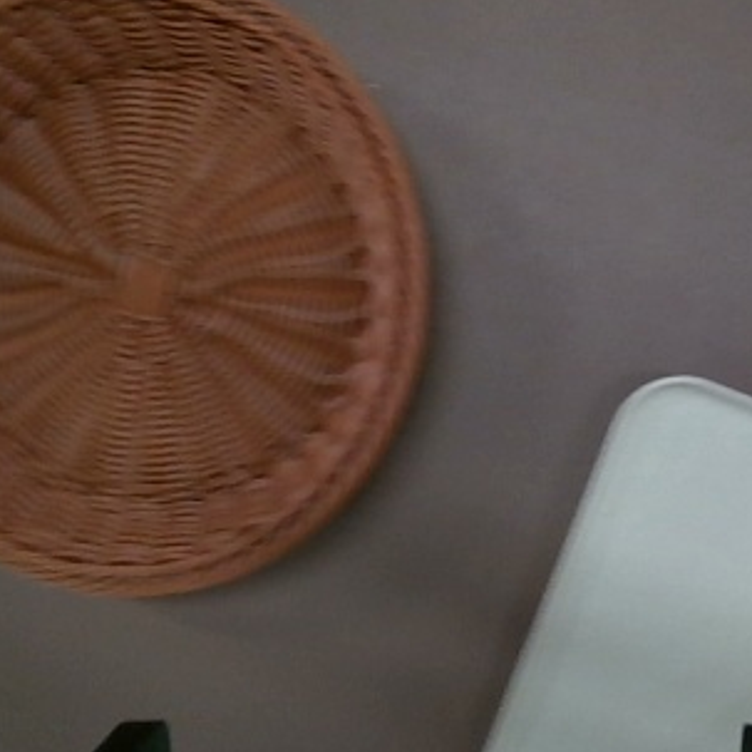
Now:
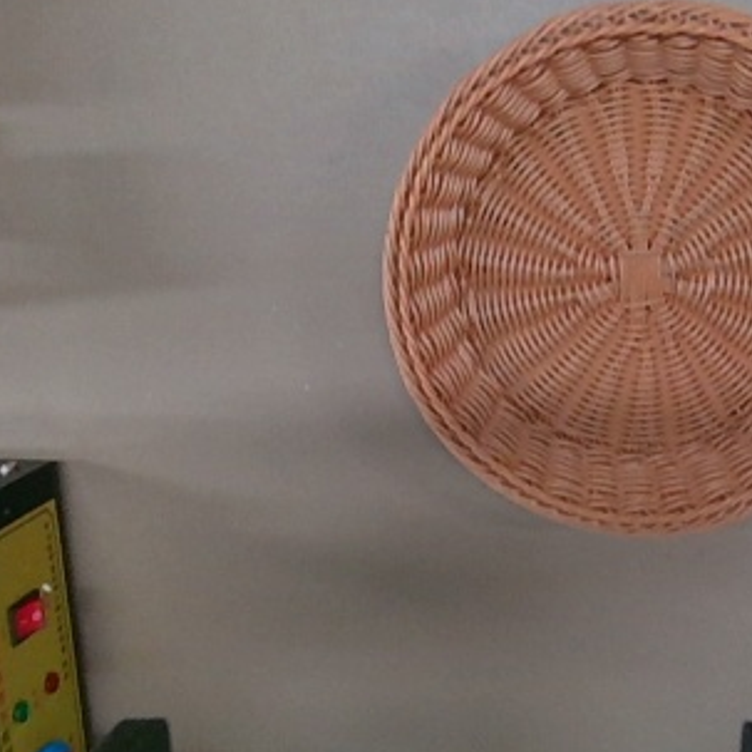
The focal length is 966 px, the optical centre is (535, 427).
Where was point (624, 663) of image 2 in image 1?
out of view
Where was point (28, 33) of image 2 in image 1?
out of view
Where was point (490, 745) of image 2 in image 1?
out of view
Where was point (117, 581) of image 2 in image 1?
out of view
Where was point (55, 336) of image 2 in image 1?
out of view
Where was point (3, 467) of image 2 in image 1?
out of view
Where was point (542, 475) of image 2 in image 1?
out of view
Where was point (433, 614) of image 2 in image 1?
out of view
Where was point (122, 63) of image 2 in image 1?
out of view
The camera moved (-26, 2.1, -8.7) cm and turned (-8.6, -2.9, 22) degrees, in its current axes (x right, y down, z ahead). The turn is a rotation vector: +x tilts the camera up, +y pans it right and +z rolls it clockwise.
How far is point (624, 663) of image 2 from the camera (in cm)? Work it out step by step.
Same point in image 1: out of view, so can't triangulate
Depth by eye ≈ 64.8 cm
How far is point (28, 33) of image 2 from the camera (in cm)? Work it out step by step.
Same point in image 1: out of view, so can't triangulate
Depth by eye ≈ 57.0 cm
